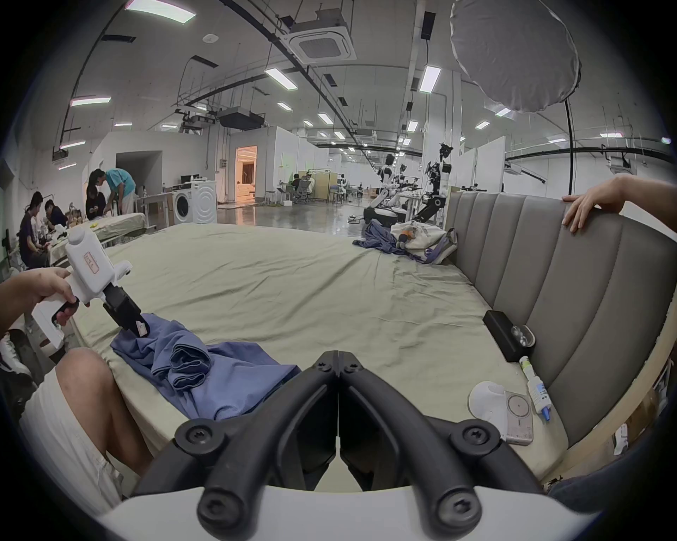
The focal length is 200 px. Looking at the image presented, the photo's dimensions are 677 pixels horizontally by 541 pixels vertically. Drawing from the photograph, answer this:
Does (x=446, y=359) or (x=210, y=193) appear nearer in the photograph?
(x=446, y=359)

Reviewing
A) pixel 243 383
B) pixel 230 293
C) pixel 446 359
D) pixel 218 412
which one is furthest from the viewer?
pixel 230 293

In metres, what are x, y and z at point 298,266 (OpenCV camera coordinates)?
(-0.136, -0.016, 0.681)

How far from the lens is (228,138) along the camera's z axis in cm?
622.4

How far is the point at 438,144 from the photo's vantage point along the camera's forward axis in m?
4.643

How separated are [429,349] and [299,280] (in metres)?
0.395

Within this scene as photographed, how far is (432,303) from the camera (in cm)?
51.1

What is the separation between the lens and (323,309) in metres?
0.457

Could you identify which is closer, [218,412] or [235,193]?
[218,412]

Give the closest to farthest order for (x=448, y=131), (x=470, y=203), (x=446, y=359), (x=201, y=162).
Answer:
1. (x=446, y=359)
2. (x=470, y=203)
3. (x=448, y=131)
4. (x=201, y=162)

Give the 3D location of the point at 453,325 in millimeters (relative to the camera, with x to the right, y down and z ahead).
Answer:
(275, 131, 420)

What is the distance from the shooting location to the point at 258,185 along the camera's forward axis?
679.2 cm

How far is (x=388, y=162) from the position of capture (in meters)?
3.751

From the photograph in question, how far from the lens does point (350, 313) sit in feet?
1.488

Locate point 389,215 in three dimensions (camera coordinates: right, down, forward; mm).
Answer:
(1068, -1155, 3985)

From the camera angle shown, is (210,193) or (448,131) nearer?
(210,193)

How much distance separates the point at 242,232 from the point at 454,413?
1193mm

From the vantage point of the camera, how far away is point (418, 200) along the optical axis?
13.490 ft

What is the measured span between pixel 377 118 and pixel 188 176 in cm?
751.0

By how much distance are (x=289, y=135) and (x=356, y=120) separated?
8.857 ft

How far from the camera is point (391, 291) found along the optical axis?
1.839 feet

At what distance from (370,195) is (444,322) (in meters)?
7.210

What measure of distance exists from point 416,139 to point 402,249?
748.2cm
